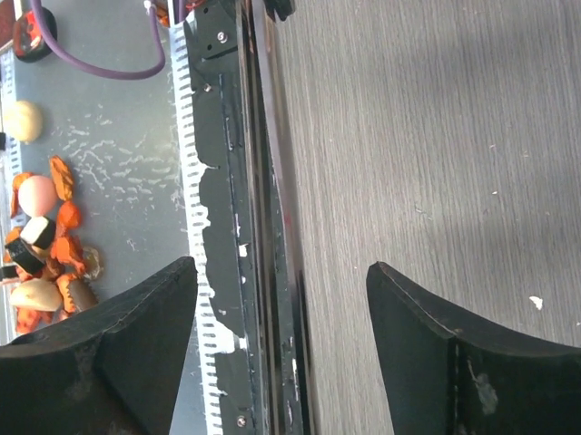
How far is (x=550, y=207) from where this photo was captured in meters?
0.272

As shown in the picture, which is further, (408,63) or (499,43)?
(408,63)

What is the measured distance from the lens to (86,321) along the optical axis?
3.40 inches

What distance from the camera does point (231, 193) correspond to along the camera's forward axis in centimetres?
40.5

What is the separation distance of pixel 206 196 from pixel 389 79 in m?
0.217

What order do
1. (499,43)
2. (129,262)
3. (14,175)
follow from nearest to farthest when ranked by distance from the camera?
(499,43) → (129,262) → (14,175)

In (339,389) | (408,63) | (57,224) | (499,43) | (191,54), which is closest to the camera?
(499,43)

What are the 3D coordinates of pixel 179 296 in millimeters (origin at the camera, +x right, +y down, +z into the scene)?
(-36, 26, 127)

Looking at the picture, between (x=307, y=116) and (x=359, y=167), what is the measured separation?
7.1 centimetres

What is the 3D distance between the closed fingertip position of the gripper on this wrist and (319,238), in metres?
0.214

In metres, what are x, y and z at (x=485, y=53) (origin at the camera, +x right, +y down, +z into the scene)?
(0.145, -0.122, 0.292)

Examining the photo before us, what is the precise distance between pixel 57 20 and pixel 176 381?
0.619 metres

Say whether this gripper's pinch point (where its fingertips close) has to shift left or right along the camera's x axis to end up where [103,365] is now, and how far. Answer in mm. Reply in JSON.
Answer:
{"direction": "left", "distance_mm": 32}

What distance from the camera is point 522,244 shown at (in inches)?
11.07

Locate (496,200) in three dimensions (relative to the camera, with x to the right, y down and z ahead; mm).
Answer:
(152, -12, 289)

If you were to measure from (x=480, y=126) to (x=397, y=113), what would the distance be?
0.065 meters

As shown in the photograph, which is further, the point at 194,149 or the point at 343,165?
the point at 194,149

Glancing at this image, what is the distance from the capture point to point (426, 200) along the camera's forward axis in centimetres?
31.4

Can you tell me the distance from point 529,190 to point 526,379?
0.886ft

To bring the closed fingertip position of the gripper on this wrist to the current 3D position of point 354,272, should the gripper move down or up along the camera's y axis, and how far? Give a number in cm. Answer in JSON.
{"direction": "down", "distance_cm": 2.8}

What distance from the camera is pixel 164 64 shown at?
43.1 centimetres

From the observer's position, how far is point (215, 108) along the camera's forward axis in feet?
1.359

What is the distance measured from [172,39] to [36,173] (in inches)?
12.19

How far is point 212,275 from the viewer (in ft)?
1.370

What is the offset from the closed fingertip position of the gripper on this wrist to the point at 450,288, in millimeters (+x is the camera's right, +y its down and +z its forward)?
(129, 36, 157)

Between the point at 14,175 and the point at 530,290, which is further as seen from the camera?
the point at 14,175

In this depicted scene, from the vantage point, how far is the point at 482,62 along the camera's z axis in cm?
29.3
